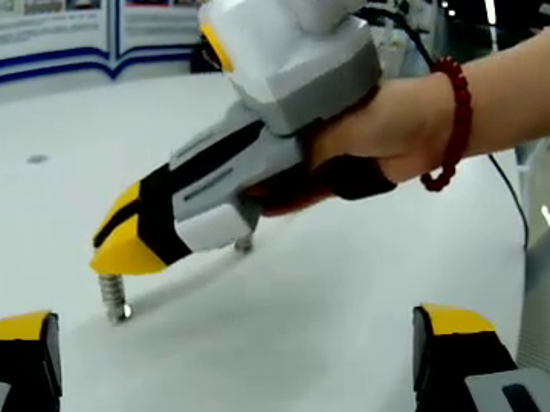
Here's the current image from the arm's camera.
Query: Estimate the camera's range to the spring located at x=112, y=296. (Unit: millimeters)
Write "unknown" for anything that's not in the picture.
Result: about 187 mm
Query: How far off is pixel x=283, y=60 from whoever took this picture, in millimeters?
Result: about 115 mm
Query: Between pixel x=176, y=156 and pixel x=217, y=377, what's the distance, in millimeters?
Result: about 138 mm
